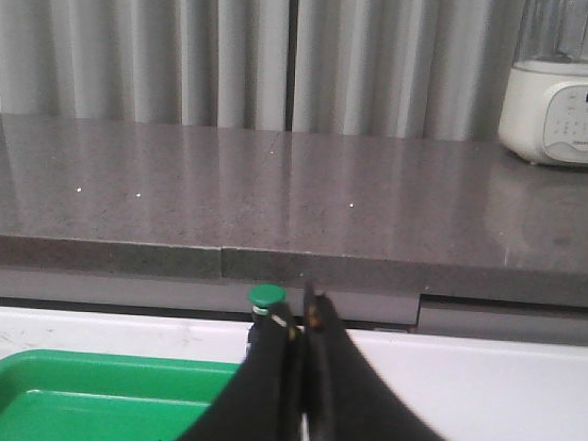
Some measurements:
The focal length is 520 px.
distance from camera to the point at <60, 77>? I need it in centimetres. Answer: 117.3 cm
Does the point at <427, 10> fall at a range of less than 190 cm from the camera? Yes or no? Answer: Yes
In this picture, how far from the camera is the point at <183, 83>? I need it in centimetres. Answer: 113.3 cm
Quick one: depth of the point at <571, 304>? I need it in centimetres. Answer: 57.4 cm
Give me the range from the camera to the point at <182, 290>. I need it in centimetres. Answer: 61.6 cm
